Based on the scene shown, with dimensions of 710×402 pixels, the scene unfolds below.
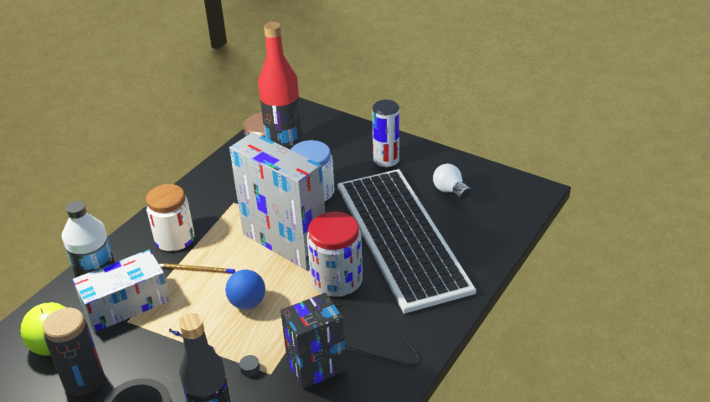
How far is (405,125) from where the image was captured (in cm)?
312.9

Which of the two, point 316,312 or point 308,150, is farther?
point 308,150

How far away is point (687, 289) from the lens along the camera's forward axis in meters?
2.442

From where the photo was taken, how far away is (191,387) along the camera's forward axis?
44.92 inches

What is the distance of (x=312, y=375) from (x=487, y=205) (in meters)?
0.524

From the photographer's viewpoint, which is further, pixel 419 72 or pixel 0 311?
pixel 419 72

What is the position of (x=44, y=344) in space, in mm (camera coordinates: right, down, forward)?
(-481, 223, 1322)

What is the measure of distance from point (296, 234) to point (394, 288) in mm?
190

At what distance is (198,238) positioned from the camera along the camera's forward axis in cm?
157.5

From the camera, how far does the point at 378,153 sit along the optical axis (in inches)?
67.04

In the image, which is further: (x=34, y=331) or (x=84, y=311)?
(x=84, y=311)

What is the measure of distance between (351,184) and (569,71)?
78.23 inches

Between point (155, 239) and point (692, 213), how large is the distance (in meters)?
1.839

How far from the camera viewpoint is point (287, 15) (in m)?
3.832

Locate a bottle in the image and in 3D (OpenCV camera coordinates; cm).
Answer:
[279, 93], at (-14.4, -20.5, 161.9)

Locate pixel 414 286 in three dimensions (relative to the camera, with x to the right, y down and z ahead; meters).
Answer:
(0.099, 0.145, 1.435)

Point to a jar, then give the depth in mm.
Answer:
[170,217], 1492 mm

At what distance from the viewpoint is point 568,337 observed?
91.17 inches

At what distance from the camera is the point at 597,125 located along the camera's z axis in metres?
3.089
